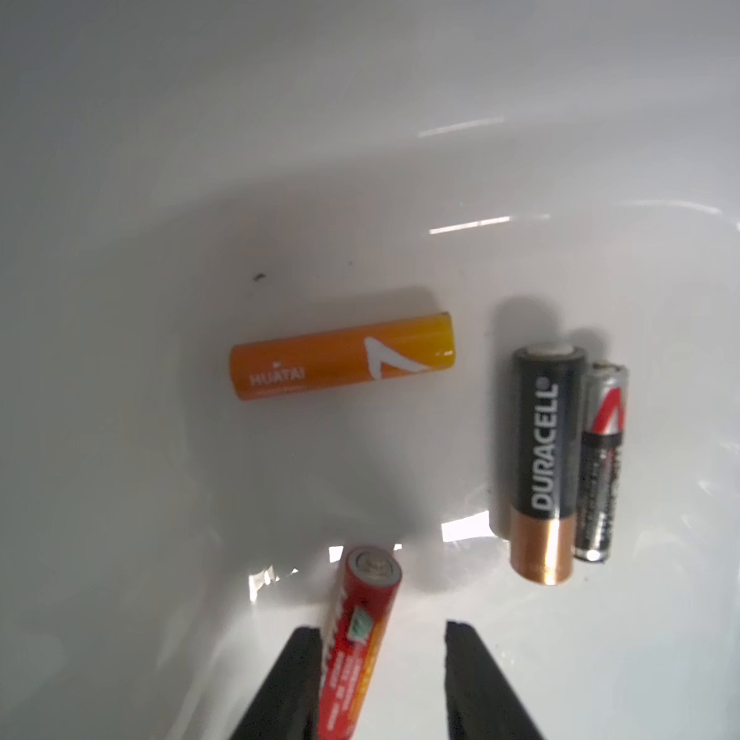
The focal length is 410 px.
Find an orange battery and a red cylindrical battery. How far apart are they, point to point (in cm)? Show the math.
Orange battery: pixel (397, 348), depth ≈ 8.3 cm
Red cylindrical battery: pixel (372, 574), depth ≈ 9.3 cm
Offset across the image ≈ 4.7 cm
Depth offset = 9.3 − 8.3 = 1.0 cm
Straight-line distance = √(offset across the image² + depth offset²) = √(4.7² + 1.0²) = 4.8 cm
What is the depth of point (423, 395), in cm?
8.9
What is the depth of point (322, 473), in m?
0.093
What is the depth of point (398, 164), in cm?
7.4
